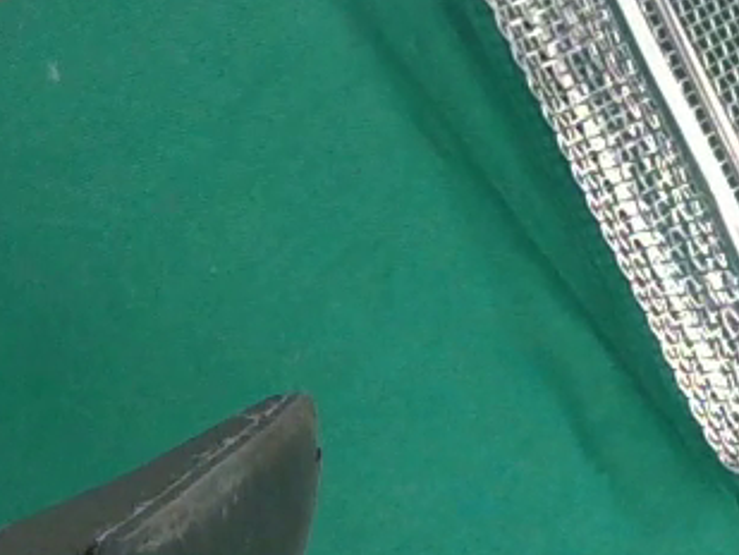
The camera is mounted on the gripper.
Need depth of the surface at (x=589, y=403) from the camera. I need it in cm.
approximately 30.1 cm
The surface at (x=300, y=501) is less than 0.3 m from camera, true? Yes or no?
yes
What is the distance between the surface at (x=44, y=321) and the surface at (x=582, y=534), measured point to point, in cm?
approximately 15.4 cm
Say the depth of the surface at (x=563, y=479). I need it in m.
approximately 0.296 m
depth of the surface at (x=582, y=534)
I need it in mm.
approximately 296 mm
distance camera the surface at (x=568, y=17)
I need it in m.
approximately 0.261 m
